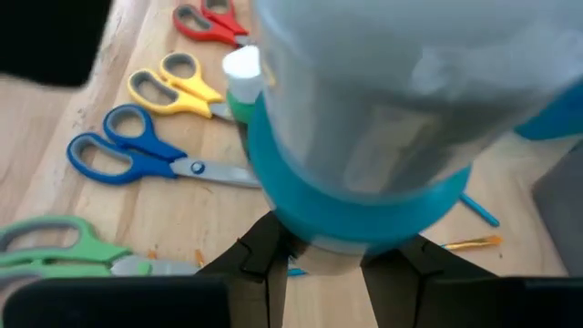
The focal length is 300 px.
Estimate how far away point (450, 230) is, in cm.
21.3
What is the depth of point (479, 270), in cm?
6.0
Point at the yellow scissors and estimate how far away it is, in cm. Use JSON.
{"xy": [193, 96], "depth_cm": 27.5}
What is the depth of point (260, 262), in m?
0.064
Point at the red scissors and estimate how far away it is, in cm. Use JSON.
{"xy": [213, 26], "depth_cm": 32.7}
